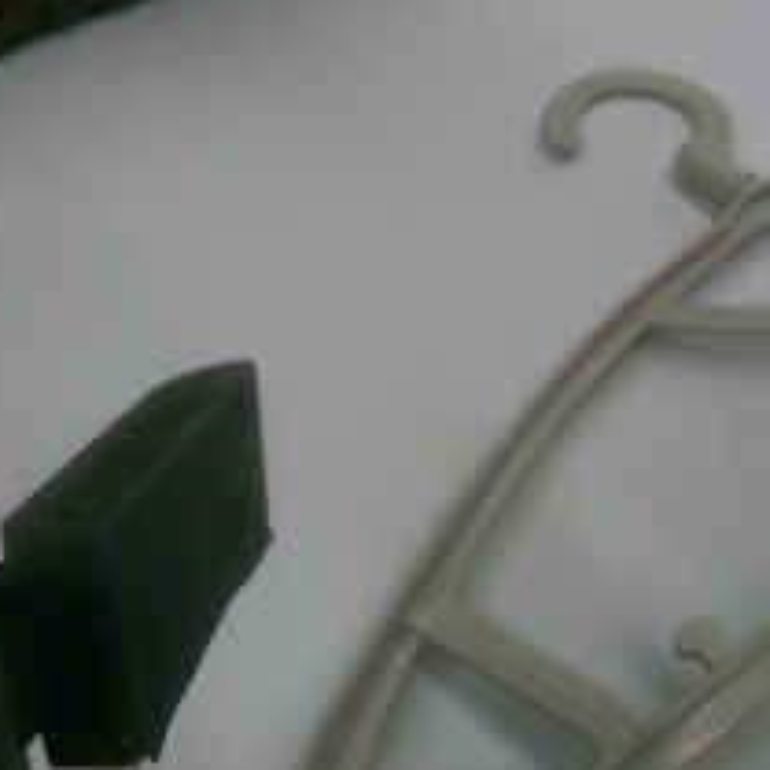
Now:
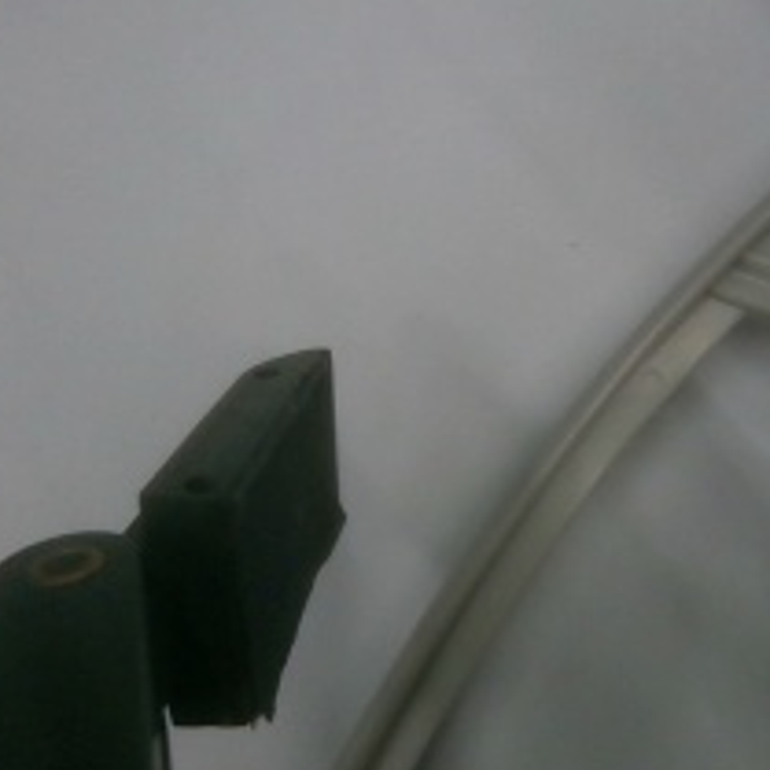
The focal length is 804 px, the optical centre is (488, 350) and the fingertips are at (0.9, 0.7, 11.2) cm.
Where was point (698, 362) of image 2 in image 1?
[623, 352]
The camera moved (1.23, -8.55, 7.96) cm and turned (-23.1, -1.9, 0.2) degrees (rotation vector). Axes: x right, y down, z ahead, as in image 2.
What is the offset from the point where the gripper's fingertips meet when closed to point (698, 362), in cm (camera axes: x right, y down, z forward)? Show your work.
Same point in image 1: (623, 352)
Lens distortion: small
With the camera's turn undone = (623, 352) rotated by (23.1, 1.9, -0.2) degrees = (663, 8)
Parallax in y = 8 − 362 = -354 px
Pixels from centre = 8 − 350 = -342 px
Depth = (focal length × move down − pixels from centre × move ahead) / parallax = (804 × (-8.55) − (-342) × 7.96) / (-354) = (-6874.2 − (-2722.32)) / (-354) = -4151.88 / (-354) = 11.7 cm
Right of the camera = (x − centre x) × depth / focal length = (698 − 488) × 11.7 / 804 = 3.1 cm
Down from the camera = (y − centre y) × depth / focal length = (362 − 350) × 11.7 / 804 = 0.2 cm
From the fingertips = (right, down, depth) − fingertips = (3.1, 0.2, 11.7) − (0.9, 0.7, 11.2) = (2.2, -0.5, 0.5) cm
Would closing now pinch that exact spot? maybe
